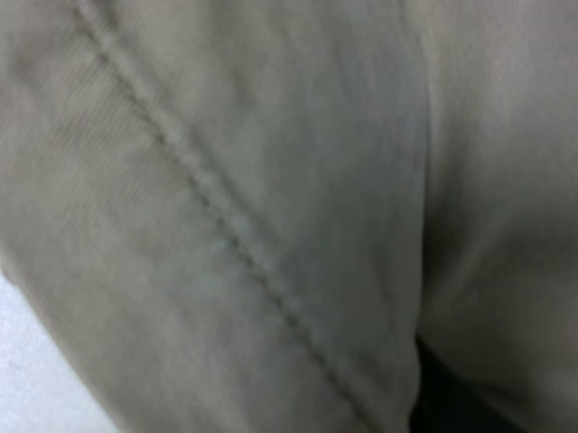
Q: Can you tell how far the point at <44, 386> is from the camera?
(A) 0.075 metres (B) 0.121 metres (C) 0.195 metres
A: (B) 0.121 metres
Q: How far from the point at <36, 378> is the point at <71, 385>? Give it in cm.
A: 0.8 centimetres
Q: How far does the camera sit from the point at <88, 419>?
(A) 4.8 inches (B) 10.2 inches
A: (A) 4.8 inches
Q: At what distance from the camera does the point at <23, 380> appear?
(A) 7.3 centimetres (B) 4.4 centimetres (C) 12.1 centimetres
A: (C) 12.1 centimetres
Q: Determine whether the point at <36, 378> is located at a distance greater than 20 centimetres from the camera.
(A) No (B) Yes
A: (A) No
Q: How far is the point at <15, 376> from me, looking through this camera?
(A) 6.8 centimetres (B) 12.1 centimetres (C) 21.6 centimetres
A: (B) 12.1 centimetres
